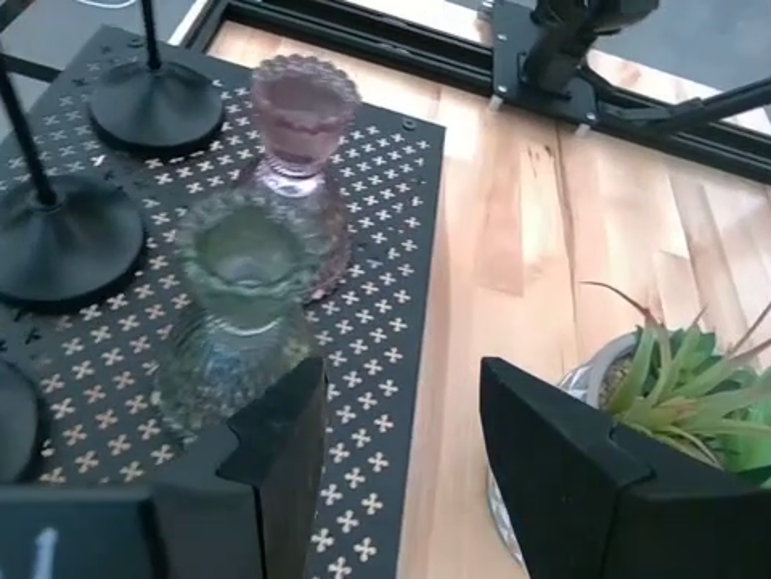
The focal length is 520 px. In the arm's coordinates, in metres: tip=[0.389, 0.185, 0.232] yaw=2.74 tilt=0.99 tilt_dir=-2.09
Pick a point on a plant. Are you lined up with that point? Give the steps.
Plant: at (688, 391)
Spot straight below the gripper: (338, 511)
Offset right in the picture ~ 0.148 m
Offset up in the picture ~ 0.050 m
Picture right, in the arm's axes = (cos(yaw), sin(yaw)) = (cos(2.74), sin(2.74)) = (-0.920, 0.391)
Picture up, in the arm's axes = (-sin(yaw), cos(yaw)) = (-0.391, -0.920)
Move = offset right * picture right + offset up * picture up = 0.148 * (-0.920, 0.391) + 0.050 * (-0.391, -0.920) = (-0.156, 0.012) m
Goal = tip + move = (0.389, 0.185) + (-0.156, 0.012) = (0.233, 0.197) m
Length of the move = sqrt((-0.156)**2 + 0.012**2) = 0.156 m
Lined up (within 0.02 m)? 0.156 >= 0.02, so no
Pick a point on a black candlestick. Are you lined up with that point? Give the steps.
Black candlestick: at (156, 103)
Spot straight below the gripper: (338, 511)
Offset right in the picture ~ -0.103 m
Offset up in the picture ~ 0.187 m
Picture right, in the arm's axes = (cos(yaw), sin(yaw)) = (cos(2.74), sin(2.74)) = (-0.920, 0.391)
Picture up, in the arm's axes = (-sin(yaw), cos(yaw)) = (-0.391, -0.920)
Move = offset right * picture right + offset up * picture up = -0.103 * (-0.920, 0.391) + 0.187 * (-0.391, -0.920) = (0.022, -0.212) m
Goal = tip + move = (0.389, 0.185) + (0.022, -0.212) = (0.411, -0.027) m
Length of the move = sqrt(0.022**2 + (-0.212)**2) = 0.213 m
Lined up (within 0.02 m)? 0.213 >= 0.02, so no
